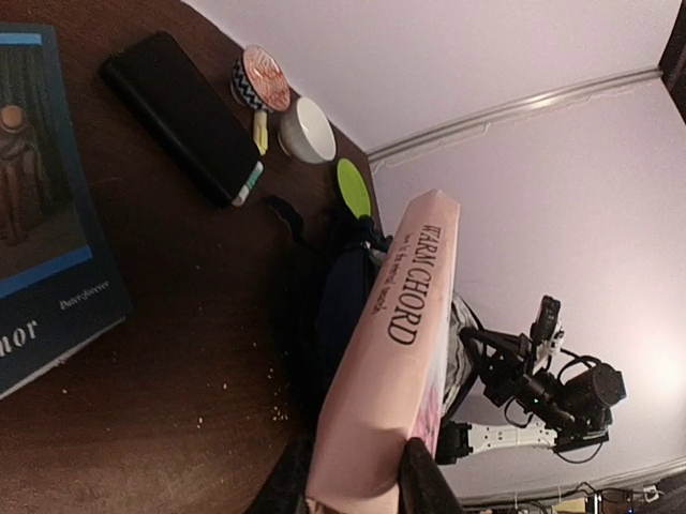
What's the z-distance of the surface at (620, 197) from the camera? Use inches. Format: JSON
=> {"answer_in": 29.0}
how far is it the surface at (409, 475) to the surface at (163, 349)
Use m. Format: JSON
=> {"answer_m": 0.298}
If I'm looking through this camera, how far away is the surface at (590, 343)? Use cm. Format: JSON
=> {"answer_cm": 73.5}
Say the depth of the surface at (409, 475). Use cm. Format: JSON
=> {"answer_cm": 7.5}
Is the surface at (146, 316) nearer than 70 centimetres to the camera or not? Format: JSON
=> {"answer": true}
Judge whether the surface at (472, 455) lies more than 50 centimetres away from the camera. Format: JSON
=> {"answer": true}
